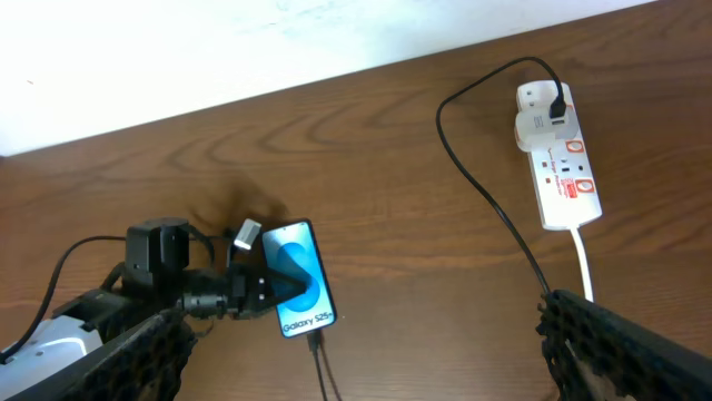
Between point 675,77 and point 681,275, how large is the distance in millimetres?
262

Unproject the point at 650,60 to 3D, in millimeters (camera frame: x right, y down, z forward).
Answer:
(407, -188, 489)

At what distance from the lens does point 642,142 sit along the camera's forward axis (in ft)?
1.508

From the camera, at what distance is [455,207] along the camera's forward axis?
50.3 centimetres

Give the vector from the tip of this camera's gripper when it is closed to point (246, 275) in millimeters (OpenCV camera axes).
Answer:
(-135, 64, 367)

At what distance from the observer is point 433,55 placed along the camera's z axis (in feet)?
1.946

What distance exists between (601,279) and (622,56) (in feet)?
1.037

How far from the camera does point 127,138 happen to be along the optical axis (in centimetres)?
74.8

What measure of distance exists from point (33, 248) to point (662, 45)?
1142 millimetres

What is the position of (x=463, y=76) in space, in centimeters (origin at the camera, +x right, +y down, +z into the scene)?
(17.4, -19.1, 56.4)

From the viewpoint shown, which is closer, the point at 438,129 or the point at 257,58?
the point at 438,129

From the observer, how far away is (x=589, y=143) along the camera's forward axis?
478 millimetres

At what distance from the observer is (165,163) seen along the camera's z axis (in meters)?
0.694

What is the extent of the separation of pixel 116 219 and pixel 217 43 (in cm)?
39.3

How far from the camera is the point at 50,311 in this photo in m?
0.658

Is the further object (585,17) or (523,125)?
(585,17)

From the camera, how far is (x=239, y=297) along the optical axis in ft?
1.466

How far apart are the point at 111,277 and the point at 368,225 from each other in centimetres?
33.8

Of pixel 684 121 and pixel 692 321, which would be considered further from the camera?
pixel 684 121

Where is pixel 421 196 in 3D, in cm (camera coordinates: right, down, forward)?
(9.9, -0.3, 52.3)

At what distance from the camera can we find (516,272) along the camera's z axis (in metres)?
0.454

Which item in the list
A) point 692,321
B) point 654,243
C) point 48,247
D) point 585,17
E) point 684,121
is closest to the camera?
point 692,321

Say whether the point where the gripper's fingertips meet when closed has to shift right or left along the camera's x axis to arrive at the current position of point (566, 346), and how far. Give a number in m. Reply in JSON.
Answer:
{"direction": "right", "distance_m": 0.051}

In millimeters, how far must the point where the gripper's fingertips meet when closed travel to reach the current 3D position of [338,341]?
429

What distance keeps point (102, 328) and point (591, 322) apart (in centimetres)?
41.9

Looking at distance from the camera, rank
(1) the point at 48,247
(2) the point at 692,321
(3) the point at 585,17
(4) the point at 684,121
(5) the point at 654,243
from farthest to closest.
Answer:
(1) the point at 48,247
(3) the point at 585,17
(4) the point at 684,121
(5) the point at 654,243
(2) the point at 692,321

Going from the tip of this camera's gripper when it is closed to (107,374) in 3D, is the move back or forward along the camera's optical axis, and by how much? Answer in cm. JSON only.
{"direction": "back", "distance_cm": 2.8}
